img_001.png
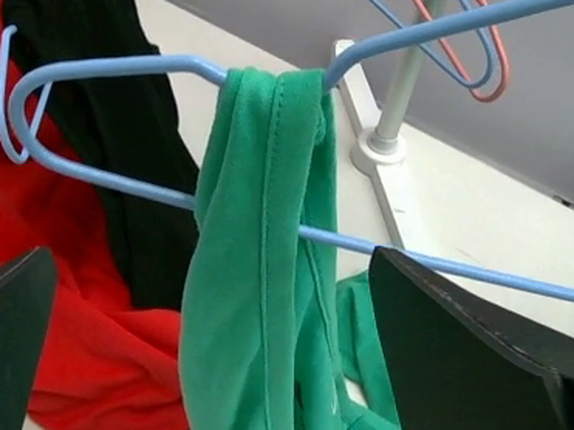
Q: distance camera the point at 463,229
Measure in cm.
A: 68.1
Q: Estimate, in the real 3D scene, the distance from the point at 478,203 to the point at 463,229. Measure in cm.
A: 4.6
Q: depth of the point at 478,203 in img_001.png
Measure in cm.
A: 70.7
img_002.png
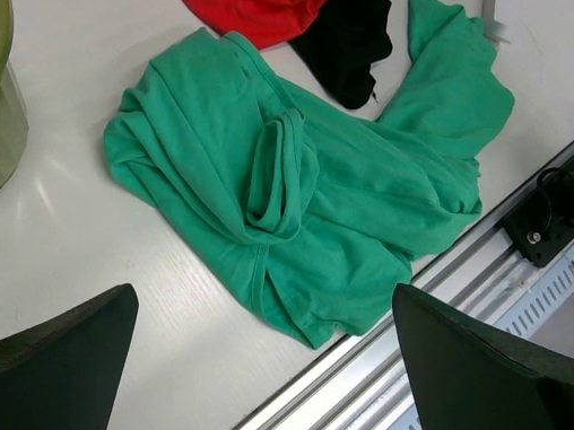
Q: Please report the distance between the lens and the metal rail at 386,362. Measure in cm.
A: 41.3
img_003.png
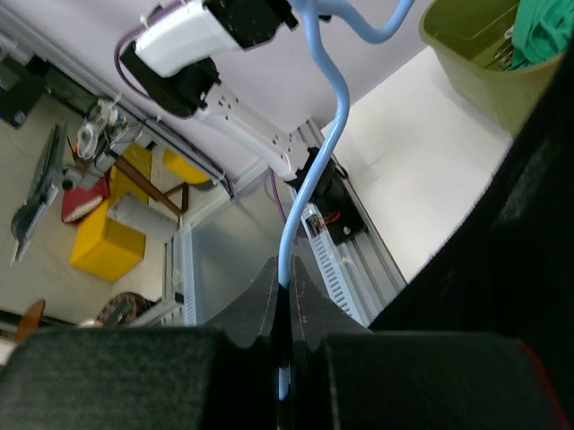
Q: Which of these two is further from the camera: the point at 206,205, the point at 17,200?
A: point at 17,200
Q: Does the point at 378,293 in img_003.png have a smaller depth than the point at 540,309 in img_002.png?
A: No
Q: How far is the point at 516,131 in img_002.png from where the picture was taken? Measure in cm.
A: 53.8
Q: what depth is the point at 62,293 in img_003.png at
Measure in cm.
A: 257.0
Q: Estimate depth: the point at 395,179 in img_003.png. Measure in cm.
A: 66.6
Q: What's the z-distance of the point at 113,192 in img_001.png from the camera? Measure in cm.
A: 42.3
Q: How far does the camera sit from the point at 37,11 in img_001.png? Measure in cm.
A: 27.5
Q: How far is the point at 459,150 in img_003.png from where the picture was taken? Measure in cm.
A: 61.2
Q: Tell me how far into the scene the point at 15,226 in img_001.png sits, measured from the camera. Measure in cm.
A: 45.5
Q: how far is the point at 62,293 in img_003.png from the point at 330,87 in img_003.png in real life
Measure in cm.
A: 261.1
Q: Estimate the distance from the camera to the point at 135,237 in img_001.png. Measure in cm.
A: 44.2
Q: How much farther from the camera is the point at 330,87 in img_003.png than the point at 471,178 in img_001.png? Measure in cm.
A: 14.7
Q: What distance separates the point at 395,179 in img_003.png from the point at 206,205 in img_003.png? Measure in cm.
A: 58.4
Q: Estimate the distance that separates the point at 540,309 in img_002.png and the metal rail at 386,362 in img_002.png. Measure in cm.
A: 20.3
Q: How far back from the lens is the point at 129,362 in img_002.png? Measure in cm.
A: 33.9
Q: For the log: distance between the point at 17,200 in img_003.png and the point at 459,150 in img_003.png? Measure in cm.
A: 310.6
